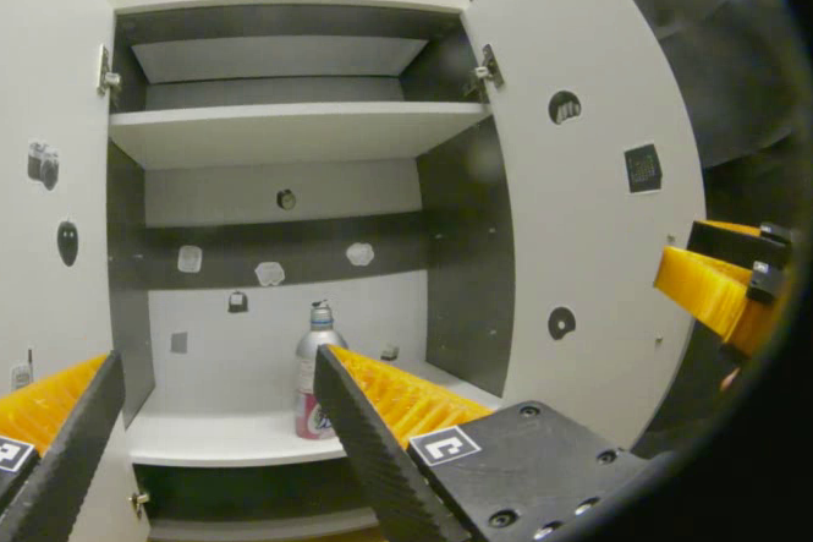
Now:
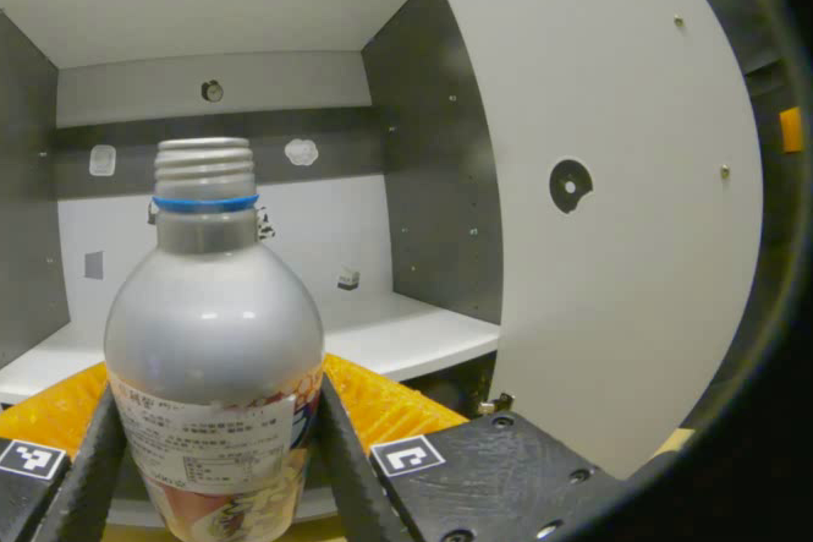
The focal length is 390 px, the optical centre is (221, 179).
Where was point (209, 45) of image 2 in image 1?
[286, 159]
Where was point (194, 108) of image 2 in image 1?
[271, 215]
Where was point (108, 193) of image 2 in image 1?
[194, 287]
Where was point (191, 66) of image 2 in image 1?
[267, 174]
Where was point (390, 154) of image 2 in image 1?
[435, 255]
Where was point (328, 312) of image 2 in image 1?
hidden
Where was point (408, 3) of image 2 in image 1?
[466, 130]
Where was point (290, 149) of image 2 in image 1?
[350, 252]
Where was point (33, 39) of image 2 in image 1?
[130, 154]
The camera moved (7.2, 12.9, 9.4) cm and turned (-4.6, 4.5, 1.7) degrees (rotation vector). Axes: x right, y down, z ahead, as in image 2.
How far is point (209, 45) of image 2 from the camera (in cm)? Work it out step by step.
In image 1: (286, 159)
Lens distortion: too large to triangulate
Estimated depth ≈ 53.6 cm
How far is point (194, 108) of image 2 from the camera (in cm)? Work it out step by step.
In image 1: (271, 215)
Lens distortion: too large to triangulate
Estimated depth ≈ 55.4 cm
